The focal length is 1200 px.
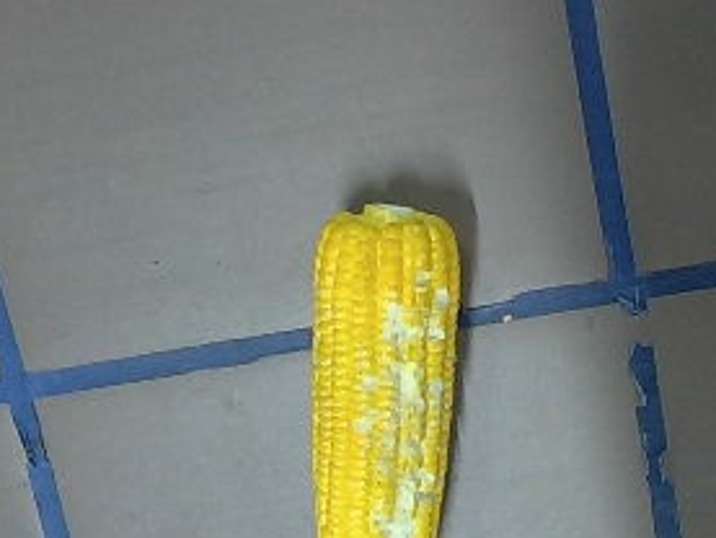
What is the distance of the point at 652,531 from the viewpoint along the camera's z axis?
45.7cm

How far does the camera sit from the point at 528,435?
0.46 metres

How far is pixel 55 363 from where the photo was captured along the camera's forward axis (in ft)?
1.57

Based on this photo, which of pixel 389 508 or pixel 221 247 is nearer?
pixel 389 508

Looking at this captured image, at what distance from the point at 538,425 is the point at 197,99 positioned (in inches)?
6.94

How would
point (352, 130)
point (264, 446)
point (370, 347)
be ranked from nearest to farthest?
point (370, 347)
point (352, 130)
point (264, 446)

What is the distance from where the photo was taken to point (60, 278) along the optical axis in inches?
18.52

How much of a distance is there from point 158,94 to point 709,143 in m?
0.20

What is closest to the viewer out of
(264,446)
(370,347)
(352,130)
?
(370,347)

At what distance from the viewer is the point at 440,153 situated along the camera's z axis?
43.9 cm

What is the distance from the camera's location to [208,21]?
441mm

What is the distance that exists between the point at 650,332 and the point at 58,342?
226mm

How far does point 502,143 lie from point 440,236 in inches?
1.80

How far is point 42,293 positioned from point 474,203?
6.60 inches

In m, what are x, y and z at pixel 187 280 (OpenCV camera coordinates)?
(-0.064, 0.004, 0.464)

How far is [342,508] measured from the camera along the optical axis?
0.43 m

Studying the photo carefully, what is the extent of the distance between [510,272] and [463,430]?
0.214 ft

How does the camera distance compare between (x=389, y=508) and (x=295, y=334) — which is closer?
(x=389, y=508)

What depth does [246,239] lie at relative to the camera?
0.46 m

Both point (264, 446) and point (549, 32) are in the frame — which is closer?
point (549, 32)

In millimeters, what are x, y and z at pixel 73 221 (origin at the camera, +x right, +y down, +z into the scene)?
(-105, -18, 465)

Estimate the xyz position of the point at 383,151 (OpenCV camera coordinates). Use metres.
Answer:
(0.010, -0.043, 0.442)

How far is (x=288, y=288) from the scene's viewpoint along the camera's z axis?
18.07 inches
